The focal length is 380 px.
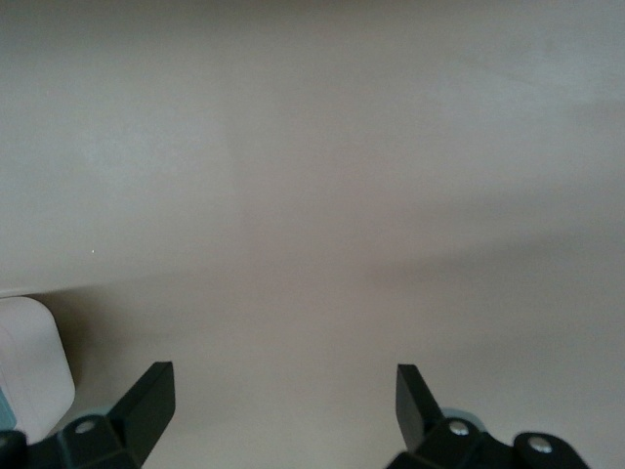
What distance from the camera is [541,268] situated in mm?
542

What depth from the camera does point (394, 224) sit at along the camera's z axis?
531 mm

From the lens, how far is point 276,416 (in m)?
0.59

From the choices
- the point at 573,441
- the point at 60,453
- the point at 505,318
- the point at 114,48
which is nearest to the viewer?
the point at 60,453

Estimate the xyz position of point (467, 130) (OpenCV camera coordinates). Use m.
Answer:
(0.205, -0.142, 0.507)

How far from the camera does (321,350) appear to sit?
56.7cm

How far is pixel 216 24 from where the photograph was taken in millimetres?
483

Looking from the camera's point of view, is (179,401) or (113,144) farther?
(179,401)

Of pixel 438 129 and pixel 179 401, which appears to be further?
pixel 179 401

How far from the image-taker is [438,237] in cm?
53.4

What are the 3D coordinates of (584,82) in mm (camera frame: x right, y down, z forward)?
(356, -203, 495)

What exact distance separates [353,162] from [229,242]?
206 mm

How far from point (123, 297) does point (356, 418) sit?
0.40 m

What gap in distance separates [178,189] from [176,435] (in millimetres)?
391

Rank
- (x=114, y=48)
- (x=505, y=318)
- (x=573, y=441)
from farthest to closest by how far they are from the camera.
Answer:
(x=573, y=441), (x=505, y=318), (x=114, y=48)

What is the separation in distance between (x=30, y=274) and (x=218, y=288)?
0.905ft

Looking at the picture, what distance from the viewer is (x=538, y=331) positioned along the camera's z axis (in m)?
0.56

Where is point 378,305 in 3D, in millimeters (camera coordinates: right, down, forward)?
(93, 101, 554)

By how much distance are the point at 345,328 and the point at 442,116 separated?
32.8 cm

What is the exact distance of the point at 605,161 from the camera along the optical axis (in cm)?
51.3

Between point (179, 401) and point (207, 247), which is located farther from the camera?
point (179, 401)

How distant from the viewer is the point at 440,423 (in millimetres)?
107

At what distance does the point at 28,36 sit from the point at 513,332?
2.569ft
